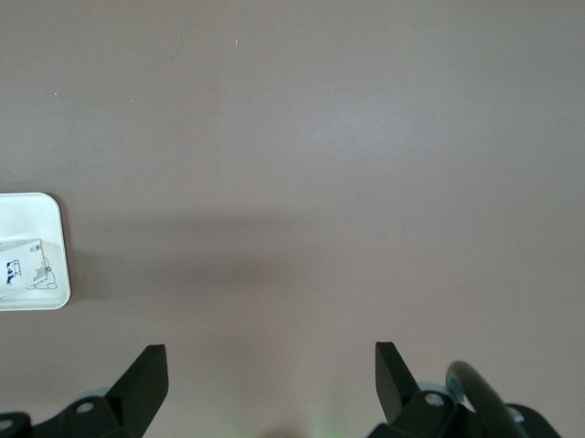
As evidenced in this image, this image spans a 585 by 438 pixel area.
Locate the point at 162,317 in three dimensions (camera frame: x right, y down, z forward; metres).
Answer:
(-0.251, 0.184, 0.668)

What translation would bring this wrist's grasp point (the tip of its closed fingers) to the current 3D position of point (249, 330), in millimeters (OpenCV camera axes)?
(-75, 149, 504)

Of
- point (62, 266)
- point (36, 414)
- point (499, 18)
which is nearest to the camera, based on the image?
point (499, 18)

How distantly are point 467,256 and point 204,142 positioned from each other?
0.512 metres

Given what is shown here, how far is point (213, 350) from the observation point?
2.219 feet

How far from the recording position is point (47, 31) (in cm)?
59.1

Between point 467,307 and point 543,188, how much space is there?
251 millimetres

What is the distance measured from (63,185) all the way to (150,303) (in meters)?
0.265

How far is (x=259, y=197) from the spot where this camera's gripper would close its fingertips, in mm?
478

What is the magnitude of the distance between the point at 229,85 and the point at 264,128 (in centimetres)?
9.2

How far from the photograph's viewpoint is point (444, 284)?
646 millimetres

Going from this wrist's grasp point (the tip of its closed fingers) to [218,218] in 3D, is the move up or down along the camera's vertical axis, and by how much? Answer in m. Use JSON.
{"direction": "up", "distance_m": 0.063}

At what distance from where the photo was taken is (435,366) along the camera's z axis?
0.672 metres

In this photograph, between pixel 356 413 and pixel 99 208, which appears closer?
pixel 99 208

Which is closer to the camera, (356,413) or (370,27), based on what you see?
(370,27)

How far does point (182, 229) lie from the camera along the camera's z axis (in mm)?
640

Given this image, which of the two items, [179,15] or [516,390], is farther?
[516,390]

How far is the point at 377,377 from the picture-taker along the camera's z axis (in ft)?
0.483

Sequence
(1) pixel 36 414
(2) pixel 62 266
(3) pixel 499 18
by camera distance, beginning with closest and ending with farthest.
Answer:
1. (3) pixel 499 18
2. (2) pixel 62 266
3. (1) pixel 36 414

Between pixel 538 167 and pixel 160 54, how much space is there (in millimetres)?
678

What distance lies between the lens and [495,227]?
0.627 meters

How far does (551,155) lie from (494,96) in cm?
14.5

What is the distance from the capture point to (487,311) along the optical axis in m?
0.652

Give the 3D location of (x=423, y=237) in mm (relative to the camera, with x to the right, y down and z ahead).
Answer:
(232, 31, 633)

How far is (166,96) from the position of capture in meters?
0.604

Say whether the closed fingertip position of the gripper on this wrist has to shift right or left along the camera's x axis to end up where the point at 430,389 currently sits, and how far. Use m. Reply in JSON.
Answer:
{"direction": "right", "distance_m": 0.053}

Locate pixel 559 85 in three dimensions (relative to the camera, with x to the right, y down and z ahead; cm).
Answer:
(44.5, -22.7, 58.7)
